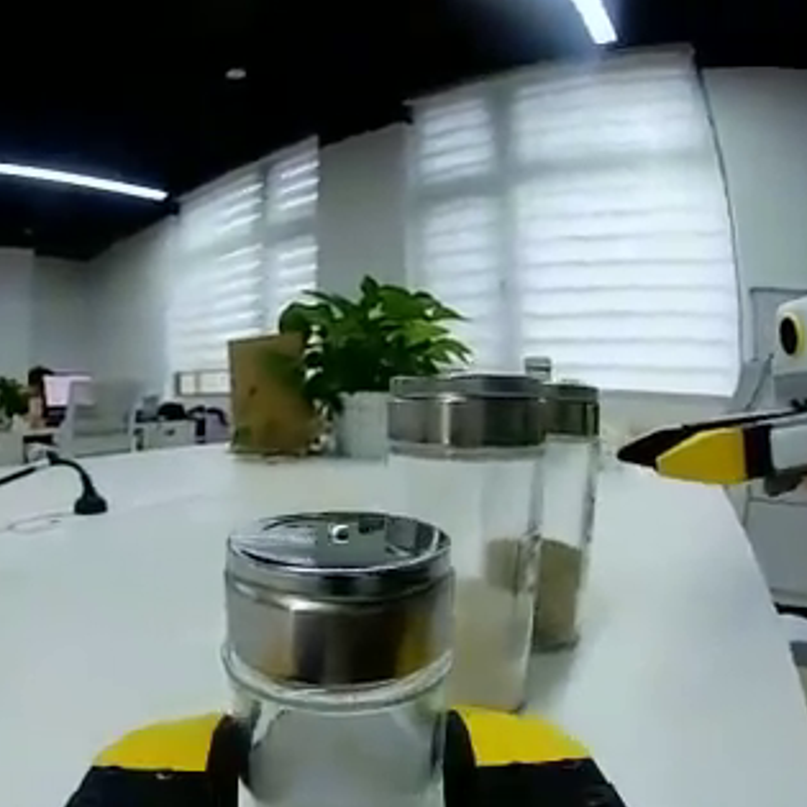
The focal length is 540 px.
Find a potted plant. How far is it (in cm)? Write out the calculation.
Position in the image: (388, 331)
Edges: (305, 398), (450, 310)
Span in pixels = sqrt((450 - 305)^2 + (398 - 310)^2) = 170 px
Real span: about 33.7 cm
Distance from the camera = focal length * real span / span in pixels = 540 * 33.7 / 170 = 107.0 cm
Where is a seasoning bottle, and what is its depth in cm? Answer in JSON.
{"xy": [336, 598], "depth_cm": 8.4}
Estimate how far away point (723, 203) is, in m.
1.708
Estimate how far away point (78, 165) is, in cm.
326.2
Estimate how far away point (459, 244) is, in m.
2.566
